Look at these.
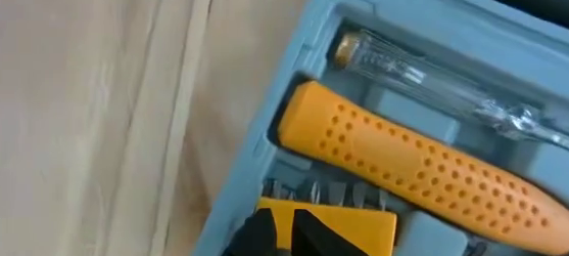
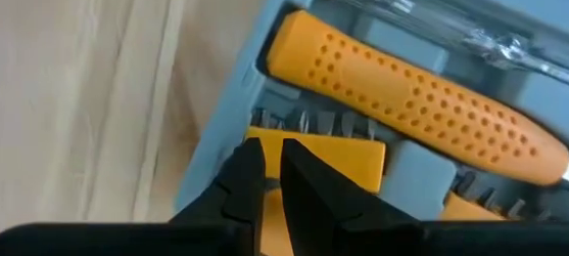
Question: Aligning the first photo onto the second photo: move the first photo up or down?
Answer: up

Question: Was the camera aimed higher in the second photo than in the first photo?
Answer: no

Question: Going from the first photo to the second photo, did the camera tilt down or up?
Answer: down

